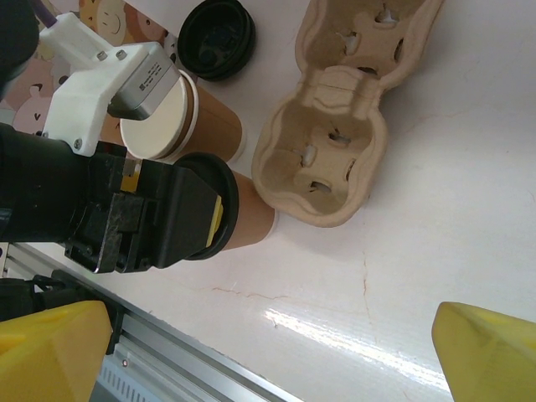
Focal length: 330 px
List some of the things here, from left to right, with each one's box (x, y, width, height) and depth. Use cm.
1. brown paper cup: [121, 73, 124, 91], 27.8 cm
2. black plastic lid: [178, 0, 78, 81], 37.4 cm
3. brown paper cup: [224, 172, 52, 78], 29.5 cm
4. cardboard cup carrier: [252, 0, 191, 227], 30.4 cm

